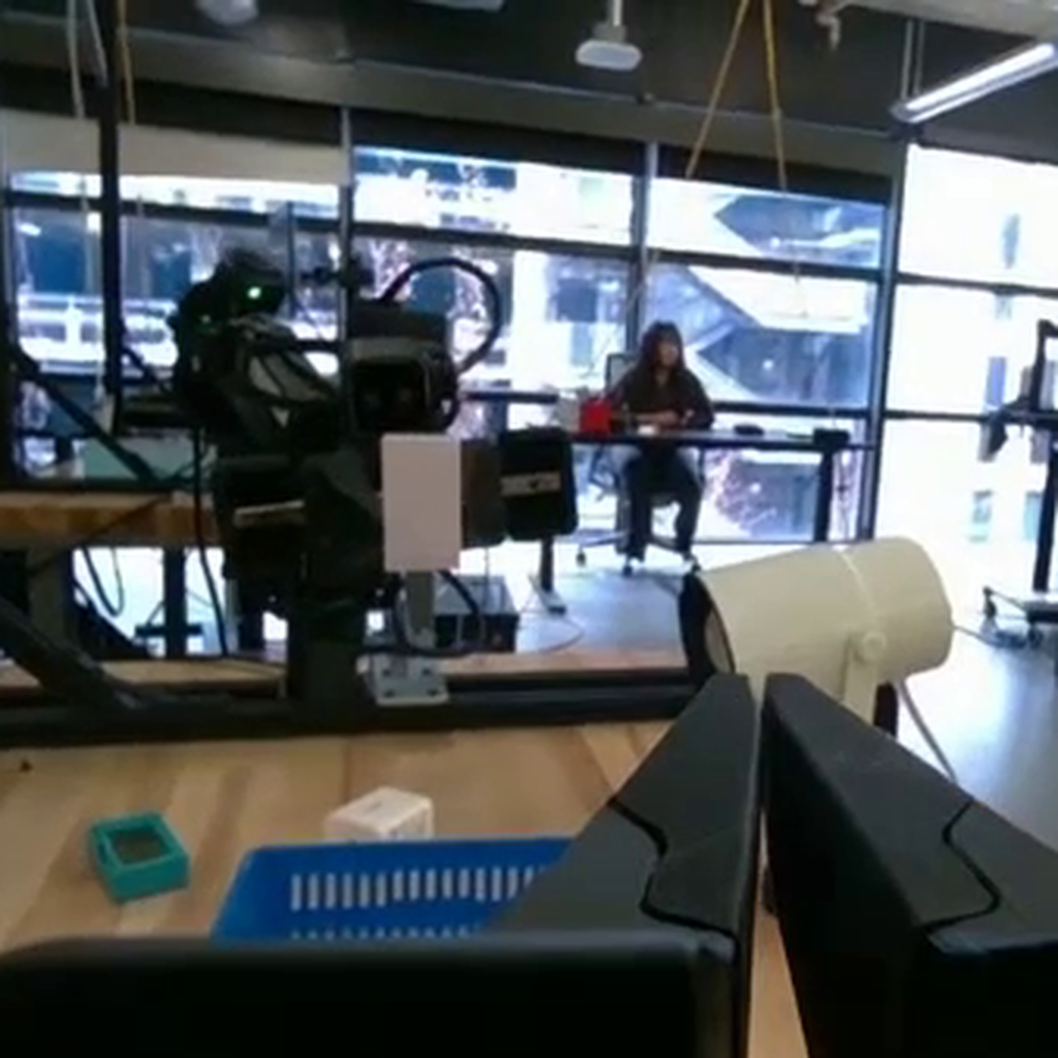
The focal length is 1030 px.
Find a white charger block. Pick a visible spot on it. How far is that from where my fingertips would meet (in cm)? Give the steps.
Where the fingertips would meet: pixel (778, 728), depth: about 10.9 cm
White charger block: pixel (389, 815), depth: about 53.8 cm
Forward = object depth - fingertip depth = 53.8 - 10.9 = 42.9 cm
Right of the fingertips: about -16.3 cm
Down from the fingertips: about 11.9 cm
Distance = sqrt(forward^2 + right^2 + down^2) = sqrt(42.9^2 + (-16.3)^2 + 11.9^2) = 47.4 cm
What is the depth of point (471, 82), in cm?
397.4
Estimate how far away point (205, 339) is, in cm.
77.0
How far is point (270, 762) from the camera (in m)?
0.658
